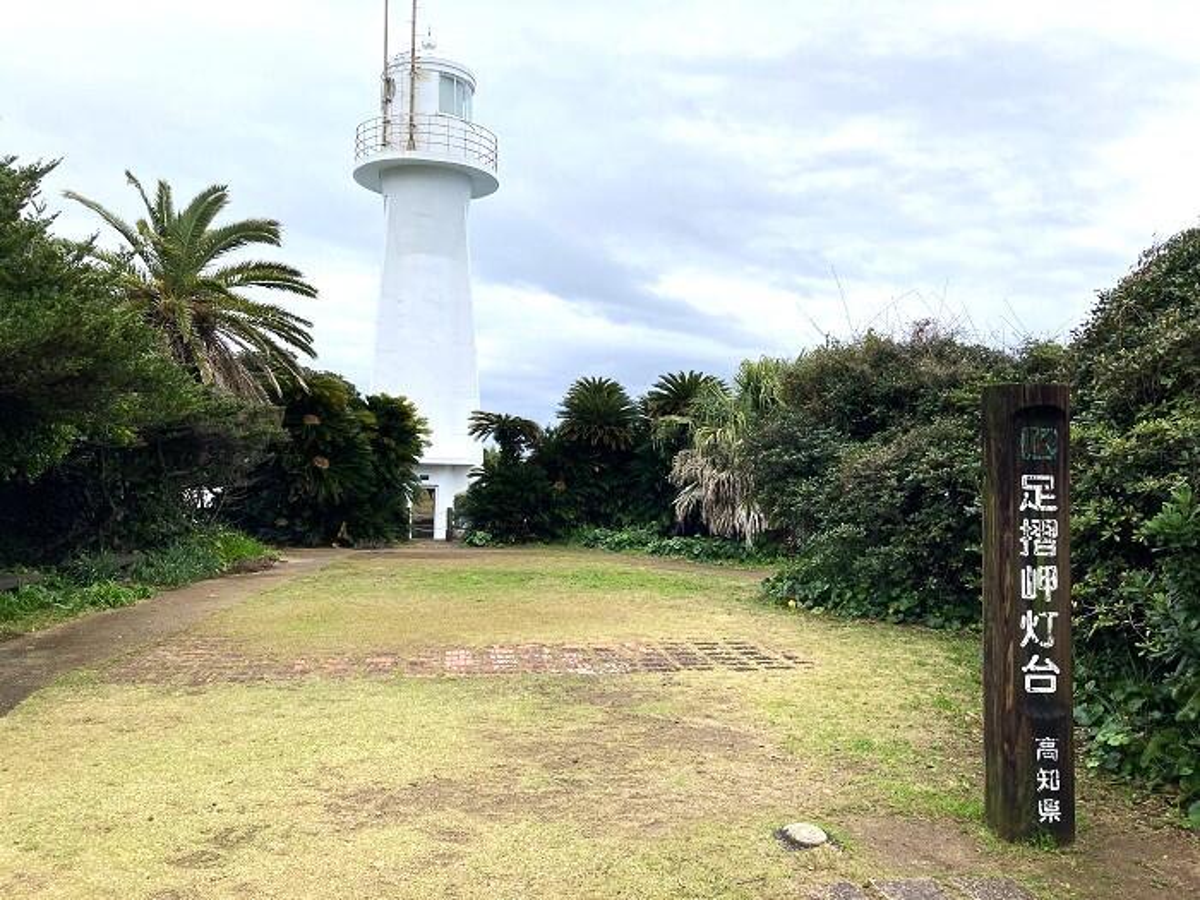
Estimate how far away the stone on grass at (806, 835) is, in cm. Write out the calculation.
Edges: (778, 835), (828, 835)
Physical size: about 18.4 cm
Apparent size = 828 - 778 = 50 px
Focal length: about 1010 px
Distance = focal length * physical size / apparent size = 1010 * 18.4 / 50 = 371.7 cm
